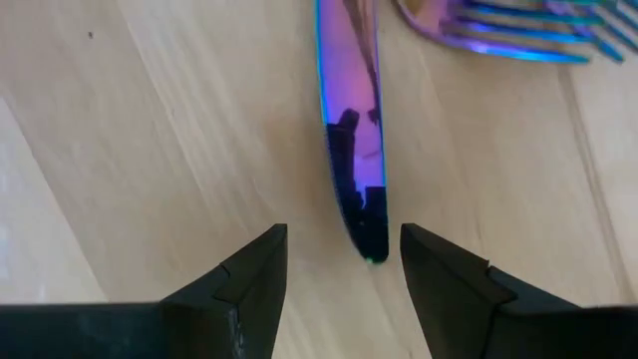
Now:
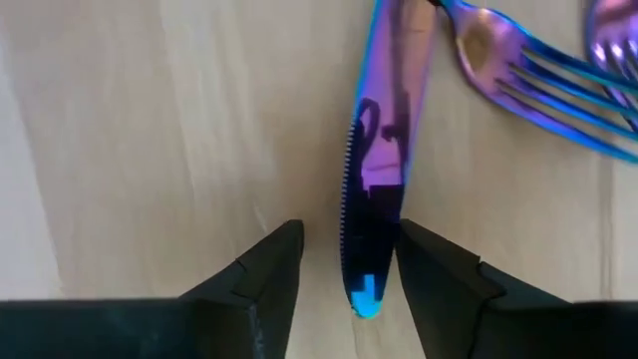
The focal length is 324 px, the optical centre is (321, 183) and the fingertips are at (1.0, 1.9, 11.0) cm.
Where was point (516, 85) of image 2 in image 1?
[455, 21]
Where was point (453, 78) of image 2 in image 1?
[401, 31]
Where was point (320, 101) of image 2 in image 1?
[294, 88]
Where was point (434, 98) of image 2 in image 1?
[390, 55]
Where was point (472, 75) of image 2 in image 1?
[415, 22]
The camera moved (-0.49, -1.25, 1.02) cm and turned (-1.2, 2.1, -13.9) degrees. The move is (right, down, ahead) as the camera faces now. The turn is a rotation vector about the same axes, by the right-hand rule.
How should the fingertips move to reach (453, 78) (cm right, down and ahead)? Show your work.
Match in image 1: (401, 31)
Lens distortion: small
With the camera's turn undone = (401, 31) rotated by (1.2, -2.1, 13.9) degrees = (424, 47)
Parallax in y = 47 - 78 = -31 px
Pixels from centre = 47 - 183 = -136 px
Depth = (focal length * move down - pixels from centre * move ahead) / parallax = (324 * (-1.25) - (-136) * 1.02) / (-31) = (-405 - (-138.72)) / (-31) = -266.28 / (-31) = 8.6 cm
Right of the camera = (x - centre x) * depth / focal length = (453 - 321) * 8.6 / 324 = 3.5 cm
Down from the camera = (y - centre y) * depth / focal length = (78 - 183) * 8.6 / 324 = -2.8 cm
Offset = (right, down, depth) - fingertips = (3.5, -2.8, 8.6) - (1.0, 1.9, 11.0) = (2.5, -4.7, -2.4) cm
Would the fingertips close on that exact spot? no
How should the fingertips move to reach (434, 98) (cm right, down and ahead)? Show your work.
Match in image 1: (390, 55)
Lens distortion: small
With the camera's turn undone = (390, 55) rotated by (1.2, -2.1, 13.9) degrees = (408, 67)
Parallax in y = 67 - 98 = -31 px
Pixels from centre = 67 - 183 = -116 px
Depth = (focal length * move down - pixels from centre * move ahead) / parallax = (324 * (-1.25) - (-116) * 1.02) / (-31) = (-405 - (-118.32)) / (-31) = -286.68 / (-31) = 9.2 cm
Right of the camera = (x - centre x) * depth / focal length = (434 - 321) * 9.2 / 324 = 3.2 cm
Down from the camera = (y - centre y) * depth / focal length = (98 - 183) * 9.2 / 324 = -2.4 cm
Offset = (right, down, depth) - fingertips = (3.2, -2.4, 9.2) - (1.0, 1.9, 11.0) = (2.2, -4.3, -1.8) cm
Would the fingertips close on that exact spot? no
